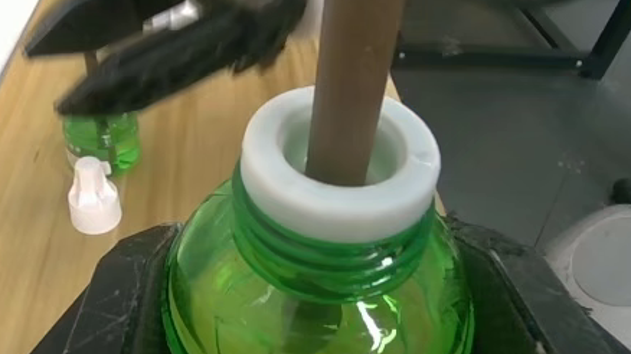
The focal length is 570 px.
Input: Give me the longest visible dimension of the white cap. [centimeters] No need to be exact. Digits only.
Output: 4
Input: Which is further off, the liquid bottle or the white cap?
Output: white cap
